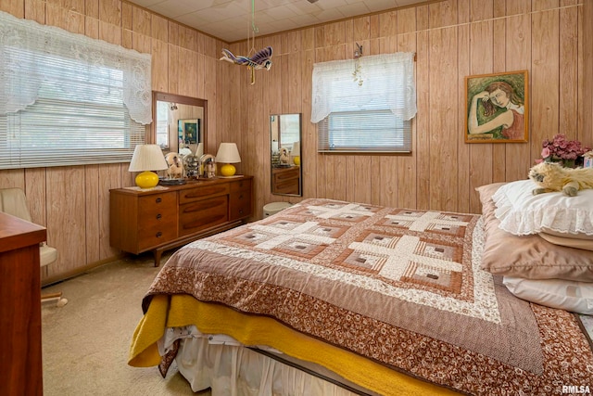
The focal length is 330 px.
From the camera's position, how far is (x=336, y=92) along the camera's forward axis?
13.2 feet

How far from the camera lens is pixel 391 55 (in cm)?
367

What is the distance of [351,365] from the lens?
1245 mm

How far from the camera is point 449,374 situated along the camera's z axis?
105 centimetres

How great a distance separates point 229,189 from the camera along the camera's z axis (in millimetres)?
4340

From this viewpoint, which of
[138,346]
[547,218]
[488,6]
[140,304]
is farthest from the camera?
[488,6]

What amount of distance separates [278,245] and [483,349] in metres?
1.11

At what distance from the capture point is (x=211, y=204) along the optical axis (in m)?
4.08

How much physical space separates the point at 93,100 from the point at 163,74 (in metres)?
0.94

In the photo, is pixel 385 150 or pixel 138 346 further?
pixel 385 150

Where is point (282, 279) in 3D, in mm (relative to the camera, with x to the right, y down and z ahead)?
(-64, 364, 1492)

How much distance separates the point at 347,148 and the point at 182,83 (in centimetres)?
222

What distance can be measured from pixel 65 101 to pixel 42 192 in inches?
33.6

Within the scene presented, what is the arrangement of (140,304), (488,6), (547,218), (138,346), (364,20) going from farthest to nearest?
(364,20) → (488,6) → (140,304) → (138,346) → (547,218)

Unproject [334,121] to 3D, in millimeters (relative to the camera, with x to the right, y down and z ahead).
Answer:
(457, -925, 4074)

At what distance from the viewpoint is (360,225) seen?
7.71ft

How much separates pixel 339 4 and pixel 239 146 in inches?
89.4

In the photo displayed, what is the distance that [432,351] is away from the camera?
43.4 inches

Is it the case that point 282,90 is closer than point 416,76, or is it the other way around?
point 416,76

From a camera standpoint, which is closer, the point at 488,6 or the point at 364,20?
the point at 488,6

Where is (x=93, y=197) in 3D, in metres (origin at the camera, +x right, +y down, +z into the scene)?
(-2.06, -0.01, 3.39)

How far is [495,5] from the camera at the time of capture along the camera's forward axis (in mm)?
3211

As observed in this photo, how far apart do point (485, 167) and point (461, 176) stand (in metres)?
0.23
